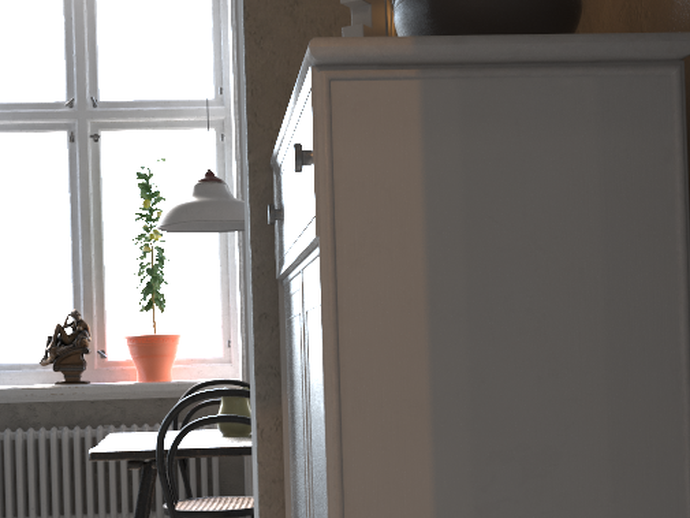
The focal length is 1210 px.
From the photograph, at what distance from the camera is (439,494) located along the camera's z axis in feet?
3.57

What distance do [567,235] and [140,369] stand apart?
4285 mm

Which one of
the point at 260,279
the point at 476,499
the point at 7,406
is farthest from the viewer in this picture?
the point at 7,406

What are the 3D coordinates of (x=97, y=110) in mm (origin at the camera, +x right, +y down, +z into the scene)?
(-1114, -668, 5461)

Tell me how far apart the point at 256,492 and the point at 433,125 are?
827 millimetres

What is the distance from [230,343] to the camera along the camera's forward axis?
5458 mm

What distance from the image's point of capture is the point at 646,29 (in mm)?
1460

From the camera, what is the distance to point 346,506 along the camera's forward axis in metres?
1.08

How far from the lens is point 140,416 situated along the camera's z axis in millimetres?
5223

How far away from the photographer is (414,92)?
1.12 meters

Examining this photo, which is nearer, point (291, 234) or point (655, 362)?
point (655, 362)

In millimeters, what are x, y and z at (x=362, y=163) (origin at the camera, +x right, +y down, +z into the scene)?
(16, -86, 1106)

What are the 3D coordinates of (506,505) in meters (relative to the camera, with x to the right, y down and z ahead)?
(0.15, 0.22, 1.10)

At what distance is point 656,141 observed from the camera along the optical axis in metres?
1.14

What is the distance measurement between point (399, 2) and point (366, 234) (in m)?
0.28

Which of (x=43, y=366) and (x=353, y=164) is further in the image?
(x=43, y=366)

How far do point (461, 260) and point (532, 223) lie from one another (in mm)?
74

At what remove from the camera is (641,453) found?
111 centimetres

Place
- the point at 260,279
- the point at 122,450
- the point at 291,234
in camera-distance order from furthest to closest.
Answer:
1. the point at 122,450
2. the point at 260,279
3. the point at 291,234

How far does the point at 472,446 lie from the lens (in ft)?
3.60

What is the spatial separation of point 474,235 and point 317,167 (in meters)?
0.16

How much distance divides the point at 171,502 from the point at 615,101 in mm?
2650

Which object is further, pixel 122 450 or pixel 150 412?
pixel 150 412
